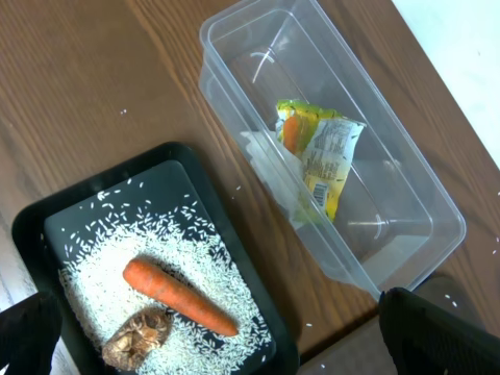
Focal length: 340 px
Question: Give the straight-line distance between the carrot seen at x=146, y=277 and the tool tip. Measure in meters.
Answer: The gap is 0.253 metres.

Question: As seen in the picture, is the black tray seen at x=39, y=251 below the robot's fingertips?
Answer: No.

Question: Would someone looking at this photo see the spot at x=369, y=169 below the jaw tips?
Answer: No.

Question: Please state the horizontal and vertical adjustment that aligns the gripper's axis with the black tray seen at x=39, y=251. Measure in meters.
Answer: It's 0.181 metres left and 0.132 metres down.

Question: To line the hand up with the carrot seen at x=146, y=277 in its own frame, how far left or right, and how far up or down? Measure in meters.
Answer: The gripper should go 0.073 metres left and 0.153 metres down.

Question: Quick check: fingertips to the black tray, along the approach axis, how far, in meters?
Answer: Approximately 0.201 metres.

